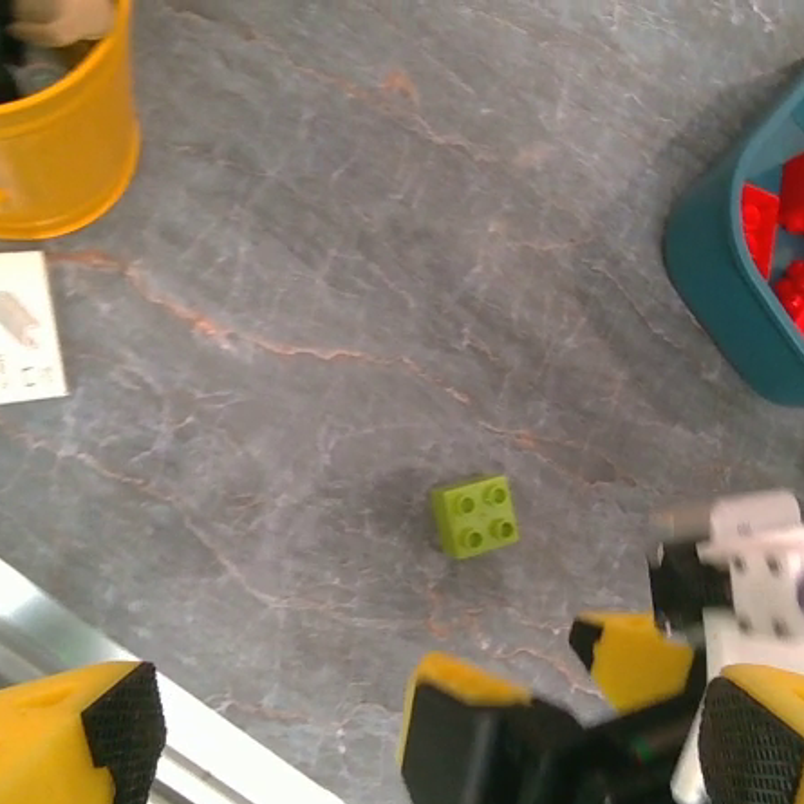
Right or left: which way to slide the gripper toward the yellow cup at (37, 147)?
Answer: left
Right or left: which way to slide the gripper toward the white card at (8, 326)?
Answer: left
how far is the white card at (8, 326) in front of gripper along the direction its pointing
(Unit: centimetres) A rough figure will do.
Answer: 18
